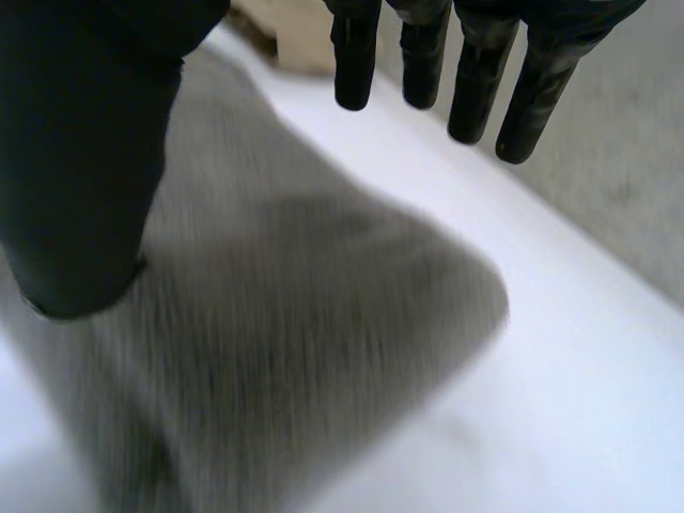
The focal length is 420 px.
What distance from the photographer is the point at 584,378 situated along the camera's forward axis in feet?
0.910

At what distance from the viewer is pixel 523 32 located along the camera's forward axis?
58.9cm

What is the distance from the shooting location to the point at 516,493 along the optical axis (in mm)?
179

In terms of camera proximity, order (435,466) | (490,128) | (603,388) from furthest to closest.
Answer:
(490,128), (603,388), (435,466)

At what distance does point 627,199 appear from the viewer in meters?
0.549

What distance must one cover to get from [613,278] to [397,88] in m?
0.432

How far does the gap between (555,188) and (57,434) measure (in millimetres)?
638

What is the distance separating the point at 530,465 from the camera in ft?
0.638

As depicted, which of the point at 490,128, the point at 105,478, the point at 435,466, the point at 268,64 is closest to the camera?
the point at 105,478

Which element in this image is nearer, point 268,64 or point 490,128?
point 268,64

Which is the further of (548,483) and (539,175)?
(539,175)

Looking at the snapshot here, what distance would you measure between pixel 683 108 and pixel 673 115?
11 mm

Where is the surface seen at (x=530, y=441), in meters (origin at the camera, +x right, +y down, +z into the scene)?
(0.095, 0.094, 0.207)

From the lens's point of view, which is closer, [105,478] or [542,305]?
[105,478]

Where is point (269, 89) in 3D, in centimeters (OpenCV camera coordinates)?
(-6.4, -15.5, 39.6)

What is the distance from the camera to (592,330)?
1.121 feet

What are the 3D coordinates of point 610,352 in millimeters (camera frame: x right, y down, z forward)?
(214, 78, 327)

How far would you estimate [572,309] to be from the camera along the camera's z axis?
0.354 metres

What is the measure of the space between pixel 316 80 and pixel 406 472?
1.401ft

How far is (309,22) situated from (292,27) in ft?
0.147

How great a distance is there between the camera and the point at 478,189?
481 mm

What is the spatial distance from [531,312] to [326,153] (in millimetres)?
202

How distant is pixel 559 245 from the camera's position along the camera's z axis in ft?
1.571
